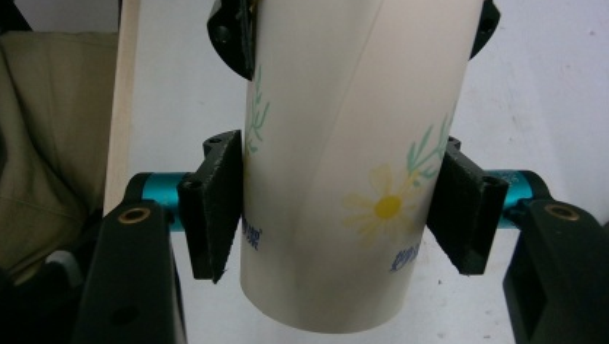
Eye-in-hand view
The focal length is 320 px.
Input: I want to know how far the cup seen at [329, 105] is from the camera. [meters]
Not visible? Then just say n/a.
Output: roughly 0.060 m
Input: distance from camera to point [261, 110]? [meters]
Output: roughly 0.068 m
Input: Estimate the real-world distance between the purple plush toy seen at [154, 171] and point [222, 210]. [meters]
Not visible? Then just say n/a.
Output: n/a
